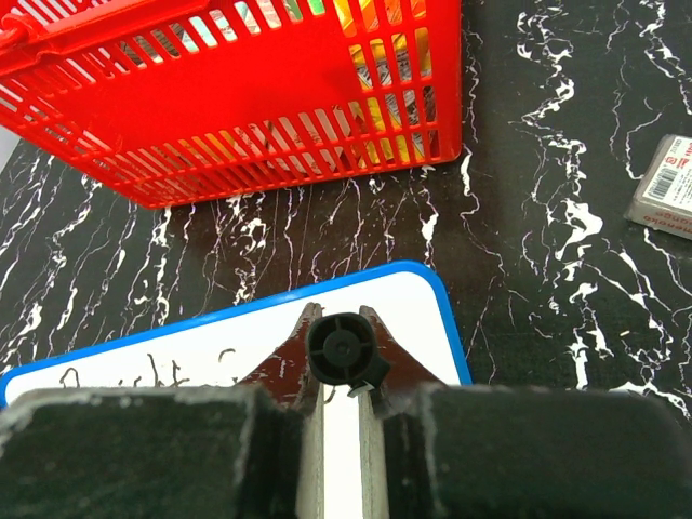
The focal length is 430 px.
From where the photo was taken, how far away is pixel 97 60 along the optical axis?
0.315 meters

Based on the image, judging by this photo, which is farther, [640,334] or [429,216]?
[429,216]

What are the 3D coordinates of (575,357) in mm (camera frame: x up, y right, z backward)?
(-66, 161, -300)

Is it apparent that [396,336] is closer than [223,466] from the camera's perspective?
No

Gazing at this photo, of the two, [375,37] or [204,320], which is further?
[375,37]

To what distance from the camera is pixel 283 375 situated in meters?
0.087

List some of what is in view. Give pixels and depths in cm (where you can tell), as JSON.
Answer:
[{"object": "small grey box", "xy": [665, 189], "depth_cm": 30.3}, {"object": "black marker", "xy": [344, 351]}, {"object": "whiteboard", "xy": [422, 308], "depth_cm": 21.2}, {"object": "board", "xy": [270, 341]}]

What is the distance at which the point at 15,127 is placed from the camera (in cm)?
37.2

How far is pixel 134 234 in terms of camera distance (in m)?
0.518

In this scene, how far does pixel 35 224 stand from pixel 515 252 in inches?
25.25

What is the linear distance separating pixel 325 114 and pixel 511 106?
196mm

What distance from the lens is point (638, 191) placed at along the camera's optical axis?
1.022ft

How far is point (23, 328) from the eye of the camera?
1.659ft

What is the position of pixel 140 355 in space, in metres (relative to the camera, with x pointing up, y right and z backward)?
(-0.055, -0.126, -0.252)

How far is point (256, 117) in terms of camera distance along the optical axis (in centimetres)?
35.4

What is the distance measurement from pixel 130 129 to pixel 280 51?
0.172 m

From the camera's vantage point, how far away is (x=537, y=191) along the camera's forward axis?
0.369m

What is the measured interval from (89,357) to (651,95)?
49.4 centimetres
